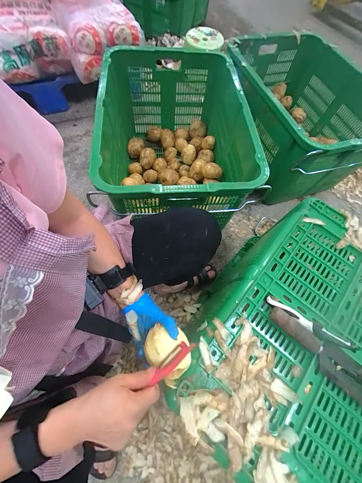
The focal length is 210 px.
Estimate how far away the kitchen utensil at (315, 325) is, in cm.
40.8
